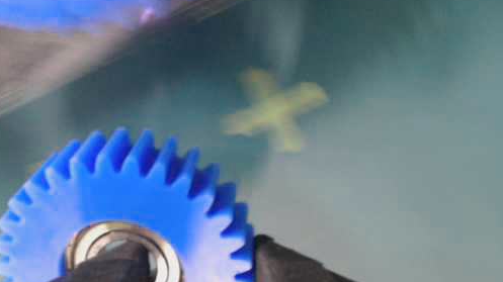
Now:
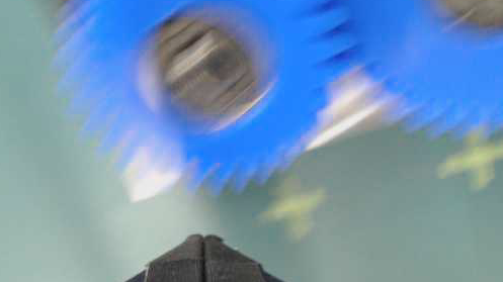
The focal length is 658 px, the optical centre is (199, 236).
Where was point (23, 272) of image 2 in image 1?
out of view
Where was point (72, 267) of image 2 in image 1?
out of view
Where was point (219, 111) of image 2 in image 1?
out of view
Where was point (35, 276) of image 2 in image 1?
out of view
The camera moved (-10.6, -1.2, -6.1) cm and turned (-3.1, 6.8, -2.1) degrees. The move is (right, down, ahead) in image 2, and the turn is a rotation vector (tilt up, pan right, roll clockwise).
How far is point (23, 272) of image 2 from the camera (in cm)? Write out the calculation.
Same point in image 1: out of view, so can't triangulate
Depth ≈ 28.6 cm
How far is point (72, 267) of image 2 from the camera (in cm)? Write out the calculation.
Same point in image 1: out of view, so can't triangulate
Depth ≈ 28.3 cm
